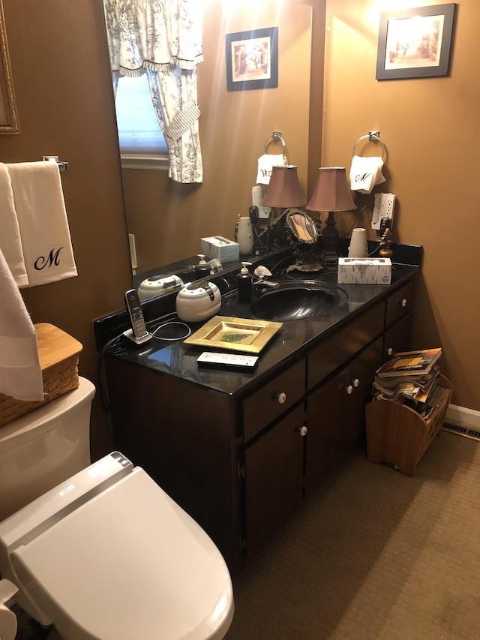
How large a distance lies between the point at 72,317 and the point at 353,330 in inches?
39.7

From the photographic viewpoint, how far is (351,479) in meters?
2.12

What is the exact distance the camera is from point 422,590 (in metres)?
1.62

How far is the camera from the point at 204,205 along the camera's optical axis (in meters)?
2.09

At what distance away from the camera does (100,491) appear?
1256mm

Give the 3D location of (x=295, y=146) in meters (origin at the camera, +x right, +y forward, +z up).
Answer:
(0.27, 2.39, 0.83)

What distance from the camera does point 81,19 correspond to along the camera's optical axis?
4.44 feet

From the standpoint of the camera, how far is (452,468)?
2166 millimetres

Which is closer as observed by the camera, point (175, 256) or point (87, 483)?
point (87, 483)

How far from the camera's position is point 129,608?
3.50ft

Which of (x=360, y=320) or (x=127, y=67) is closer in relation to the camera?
(x=127, y=67)

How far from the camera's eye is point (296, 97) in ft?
7.61

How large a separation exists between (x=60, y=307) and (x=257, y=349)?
0.60m

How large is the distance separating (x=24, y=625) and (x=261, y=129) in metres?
2.12

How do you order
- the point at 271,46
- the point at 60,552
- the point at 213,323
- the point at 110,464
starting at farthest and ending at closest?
1. the point at 271,46
2. the point at 213,323
3. the point at 110,464
4. the point at 60,552

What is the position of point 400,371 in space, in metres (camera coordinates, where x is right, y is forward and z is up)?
(0.67, 2.08, -0.21)

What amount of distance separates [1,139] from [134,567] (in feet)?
3.53

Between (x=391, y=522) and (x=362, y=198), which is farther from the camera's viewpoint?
(x=362, y=198)

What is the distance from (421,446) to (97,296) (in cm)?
141

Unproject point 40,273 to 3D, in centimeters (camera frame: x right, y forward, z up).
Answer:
(-51, 127, 12)

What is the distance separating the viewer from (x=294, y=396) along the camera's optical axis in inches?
62.7

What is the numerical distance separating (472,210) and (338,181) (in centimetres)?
58

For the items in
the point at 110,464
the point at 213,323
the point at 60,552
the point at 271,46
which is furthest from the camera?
the point at 271,46
